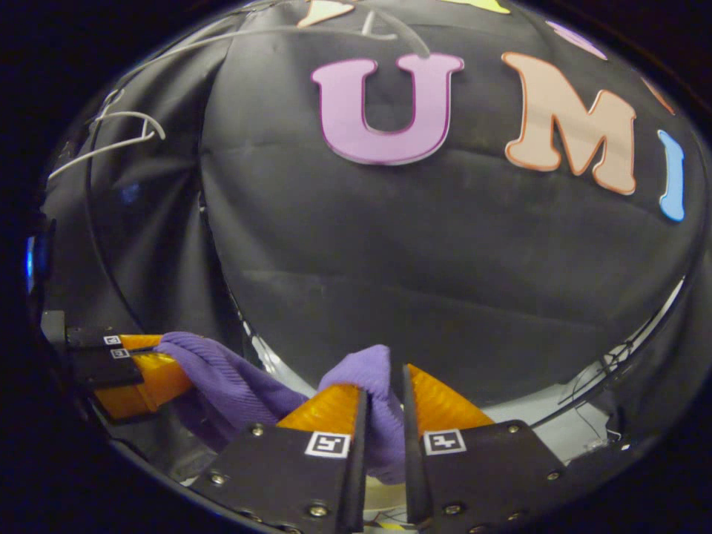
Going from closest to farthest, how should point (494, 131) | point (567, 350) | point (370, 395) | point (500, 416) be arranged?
point (370, 395)
point (494, 131)
point (567, 350)
point (500, 416)

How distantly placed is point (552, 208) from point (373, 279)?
1.437ft

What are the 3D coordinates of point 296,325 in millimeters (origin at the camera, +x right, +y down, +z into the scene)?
(-197, 211, 728)

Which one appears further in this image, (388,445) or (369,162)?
(369,162)

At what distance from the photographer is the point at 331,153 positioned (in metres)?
0.440

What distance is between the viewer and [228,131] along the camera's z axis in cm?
44.8

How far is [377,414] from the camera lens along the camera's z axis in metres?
0.092

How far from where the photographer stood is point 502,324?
49.6 centimetres

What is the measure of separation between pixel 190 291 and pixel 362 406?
2.270 feet

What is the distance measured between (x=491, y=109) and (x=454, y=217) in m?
0.265

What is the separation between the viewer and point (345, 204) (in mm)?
485

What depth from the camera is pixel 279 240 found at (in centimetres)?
57.8

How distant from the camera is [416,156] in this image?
1.286ft

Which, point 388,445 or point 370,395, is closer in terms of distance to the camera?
point 388,445

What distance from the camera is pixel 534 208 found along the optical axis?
1.147 feet

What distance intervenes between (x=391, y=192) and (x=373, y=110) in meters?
0.203

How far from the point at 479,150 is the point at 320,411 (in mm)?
471

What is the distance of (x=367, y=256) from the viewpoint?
0.527 meters

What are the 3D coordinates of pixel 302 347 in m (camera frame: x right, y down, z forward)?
(-0.197, 0.324, 0.789)

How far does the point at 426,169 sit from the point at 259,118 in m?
0.418

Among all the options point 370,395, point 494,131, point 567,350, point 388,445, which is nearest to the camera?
point 388,445

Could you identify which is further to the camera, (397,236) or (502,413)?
(502,413)

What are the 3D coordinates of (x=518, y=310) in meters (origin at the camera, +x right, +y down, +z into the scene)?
(0.390, 0.119, 0.462)
